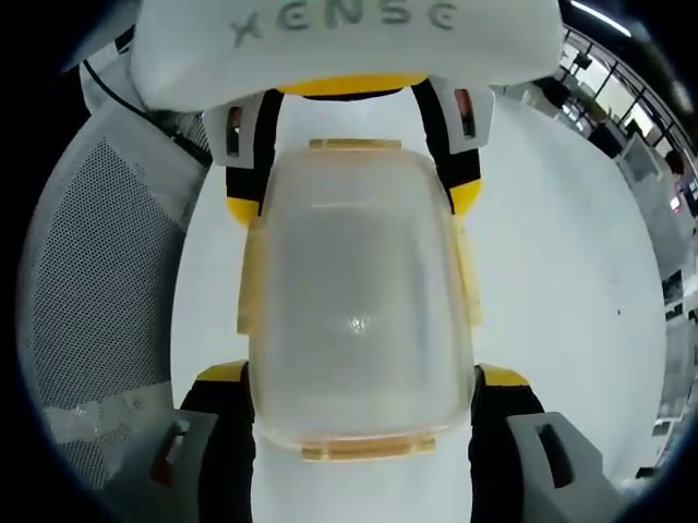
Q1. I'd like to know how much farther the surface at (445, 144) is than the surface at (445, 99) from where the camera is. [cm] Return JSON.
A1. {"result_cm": 2.1}

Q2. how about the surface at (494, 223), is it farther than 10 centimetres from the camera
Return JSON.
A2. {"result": true}

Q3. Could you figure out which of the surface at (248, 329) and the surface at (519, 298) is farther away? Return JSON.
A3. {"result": "surface at (519, 298)"}

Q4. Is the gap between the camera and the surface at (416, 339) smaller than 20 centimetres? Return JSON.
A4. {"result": true}

